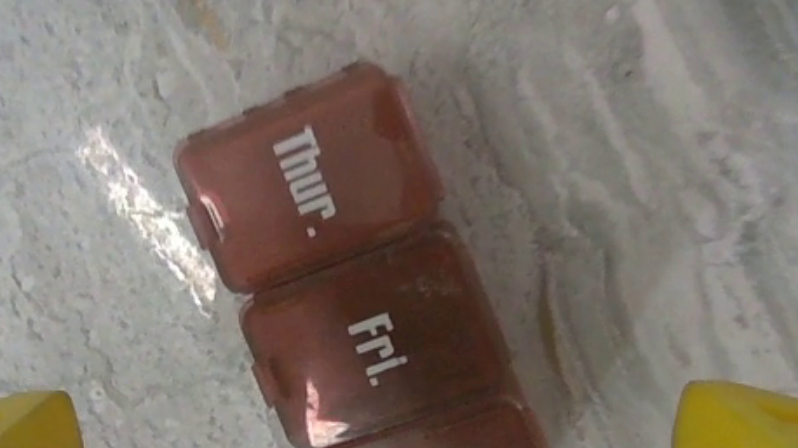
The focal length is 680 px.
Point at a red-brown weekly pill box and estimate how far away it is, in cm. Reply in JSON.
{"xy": [385, 339], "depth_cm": 10.9}
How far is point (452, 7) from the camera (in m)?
0.13
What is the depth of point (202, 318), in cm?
13.7
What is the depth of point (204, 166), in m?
0.11
